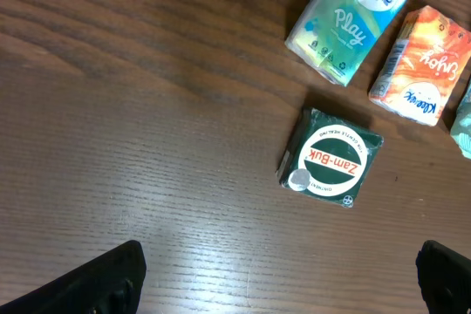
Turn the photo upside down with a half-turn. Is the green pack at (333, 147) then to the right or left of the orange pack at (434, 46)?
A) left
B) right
B) right
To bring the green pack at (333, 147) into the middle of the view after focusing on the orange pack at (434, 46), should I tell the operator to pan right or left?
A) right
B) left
B) left
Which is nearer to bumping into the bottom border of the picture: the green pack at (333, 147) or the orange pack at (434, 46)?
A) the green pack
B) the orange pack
A) the green pack
